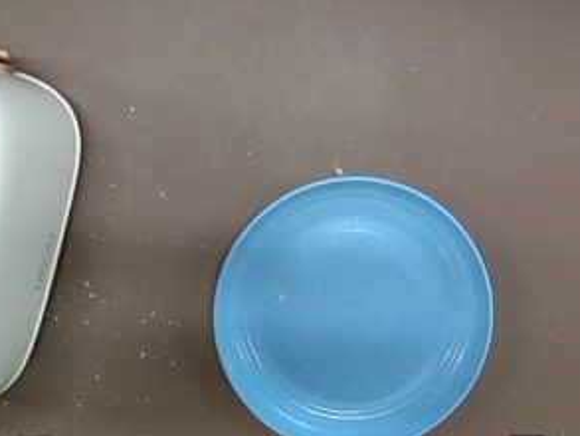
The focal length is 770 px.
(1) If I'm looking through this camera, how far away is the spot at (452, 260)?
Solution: 0.555 m
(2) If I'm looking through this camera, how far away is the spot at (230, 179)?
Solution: 0.561 m
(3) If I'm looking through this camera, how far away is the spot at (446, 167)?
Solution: 0.564 m
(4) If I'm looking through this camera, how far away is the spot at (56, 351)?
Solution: 0.572 m
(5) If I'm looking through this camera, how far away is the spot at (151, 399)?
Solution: 0.577 m
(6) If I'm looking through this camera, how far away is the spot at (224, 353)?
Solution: 0.550 m
